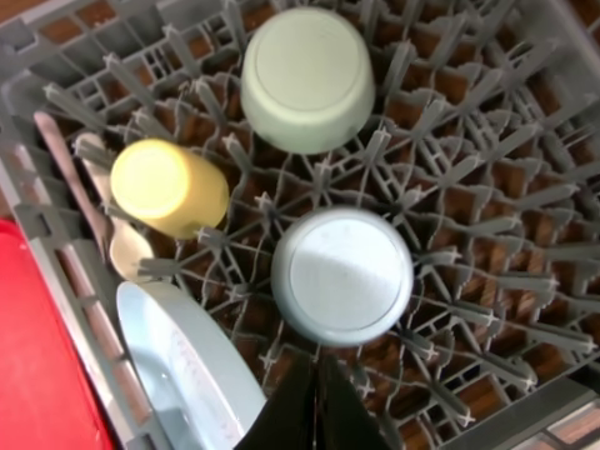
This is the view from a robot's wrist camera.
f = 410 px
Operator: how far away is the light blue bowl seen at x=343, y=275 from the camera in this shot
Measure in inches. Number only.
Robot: 11.4
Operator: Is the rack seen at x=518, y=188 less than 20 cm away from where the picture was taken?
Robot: No.
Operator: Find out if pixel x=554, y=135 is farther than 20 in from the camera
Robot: No.
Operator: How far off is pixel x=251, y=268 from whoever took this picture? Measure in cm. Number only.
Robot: 36.8
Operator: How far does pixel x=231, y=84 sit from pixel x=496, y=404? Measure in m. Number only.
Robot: 0.376
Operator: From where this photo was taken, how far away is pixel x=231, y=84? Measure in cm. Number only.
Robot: 37.8
